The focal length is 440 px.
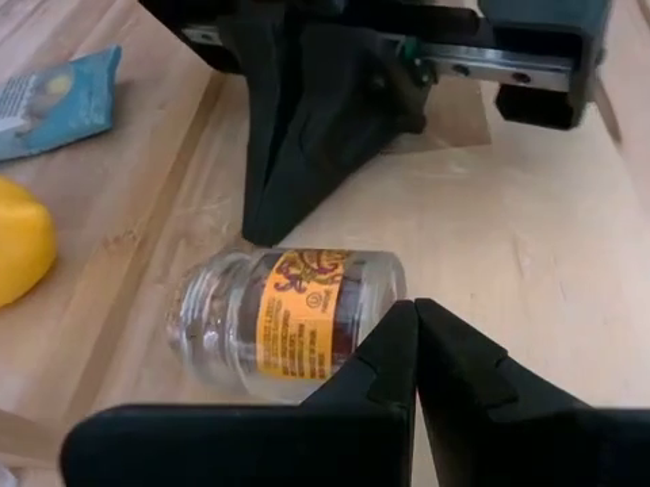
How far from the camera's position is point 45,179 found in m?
0.217

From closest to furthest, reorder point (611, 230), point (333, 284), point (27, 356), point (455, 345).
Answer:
point (455, 345) < point (333, 284) < point (611, 230) < point (27, 356)

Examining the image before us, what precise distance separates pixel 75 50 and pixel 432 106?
26.0 cm

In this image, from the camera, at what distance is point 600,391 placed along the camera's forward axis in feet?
0.332

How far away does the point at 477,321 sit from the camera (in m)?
0.121

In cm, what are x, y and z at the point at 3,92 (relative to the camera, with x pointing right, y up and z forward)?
(-16.7, 7.9, 24.4)

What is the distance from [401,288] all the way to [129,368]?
8.7 cm

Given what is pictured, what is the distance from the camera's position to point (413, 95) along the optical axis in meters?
0.151

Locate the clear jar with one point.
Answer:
[282, 319]

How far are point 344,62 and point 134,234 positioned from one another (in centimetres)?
10.5

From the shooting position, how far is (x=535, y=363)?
4.31 inches

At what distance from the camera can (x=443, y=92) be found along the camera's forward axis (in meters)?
0.194

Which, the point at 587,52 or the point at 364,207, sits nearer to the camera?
the point at 587,52

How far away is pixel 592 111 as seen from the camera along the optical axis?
16.4 cm

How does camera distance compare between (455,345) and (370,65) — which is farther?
(370,65)

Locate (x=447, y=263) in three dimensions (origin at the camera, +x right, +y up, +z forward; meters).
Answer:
(0.039, -0.006, 0.136)

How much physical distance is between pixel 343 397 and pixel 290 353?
0.045 m

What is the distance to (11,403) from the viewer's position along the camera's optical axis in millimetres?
140
